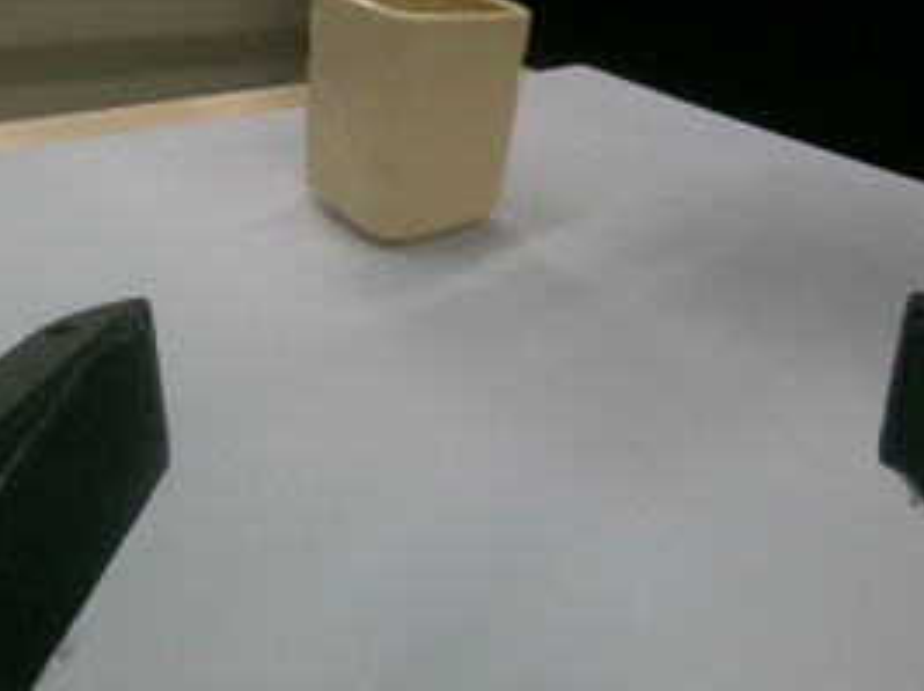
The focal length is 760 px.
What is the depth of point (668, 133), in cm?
57.9
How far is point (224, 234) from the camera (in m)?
0.355
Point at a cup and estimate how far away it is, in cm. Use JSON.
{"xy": [415, 109], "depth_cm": 32.6}
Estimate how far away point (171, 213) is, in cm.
36.6
